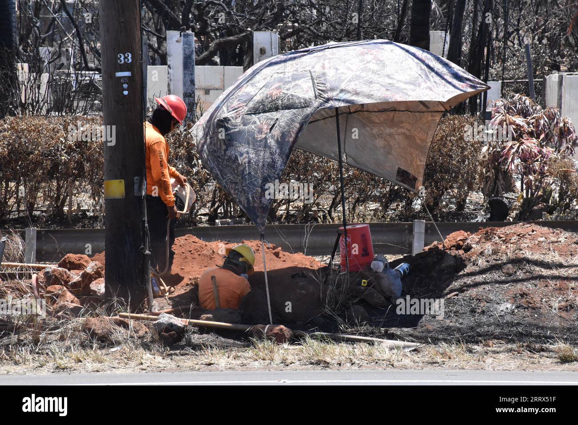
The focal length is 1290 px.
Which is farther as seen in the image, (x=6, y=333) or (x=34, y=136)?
(x=34, y=136)

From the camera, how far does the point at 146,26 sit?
1919 inches

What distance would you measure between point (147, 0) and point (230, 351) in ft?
108

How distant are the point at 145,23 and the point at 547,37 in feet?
52.8

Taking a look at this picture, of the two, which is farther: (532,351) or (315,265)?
(315,265)

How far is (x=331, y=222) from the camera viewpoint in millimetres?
21703

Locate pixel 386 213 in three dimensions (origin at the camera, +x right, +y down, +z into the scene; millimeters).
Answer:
(1648, 19, 21969)

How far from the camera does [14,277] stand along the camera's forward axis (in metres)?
15.3

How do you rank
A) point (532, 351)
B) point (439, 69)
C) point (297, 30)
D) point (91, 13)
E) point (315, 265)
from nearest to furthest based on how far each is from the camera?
point (532, 351), point (439, 69), point (315, 265), point (297, 30), point (91, 13)

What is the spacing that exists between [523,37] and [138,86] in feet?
140

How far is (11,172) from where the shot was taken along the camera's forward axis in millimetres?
20406

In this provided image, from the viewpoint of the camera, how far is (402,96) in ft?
43.0

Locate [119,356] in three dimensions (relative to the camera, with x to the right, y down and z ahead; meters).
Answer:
(-1.56, 1.32, 11.91)

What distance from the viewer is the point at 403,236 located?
61.7 ft

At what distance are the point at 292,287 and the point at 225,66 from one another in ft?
74.8

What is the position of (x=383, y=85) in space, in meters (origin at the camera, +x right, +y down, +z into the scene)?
(0.98, -1.33, 13.48)

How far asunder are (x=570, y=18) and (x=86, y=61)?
1804 cm

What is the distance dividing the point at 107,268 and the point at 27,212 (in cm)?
780

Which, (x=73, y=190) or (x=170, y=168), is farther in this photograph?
(x=73, y=190)

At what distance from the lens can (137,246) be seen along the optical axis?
13.8 metres

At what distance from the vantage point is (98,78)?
42125 millimetres

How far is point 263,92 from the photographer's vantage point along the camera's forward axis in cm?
1373

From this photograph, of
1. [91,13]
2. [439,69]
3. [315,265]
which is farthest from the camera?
[91,13]
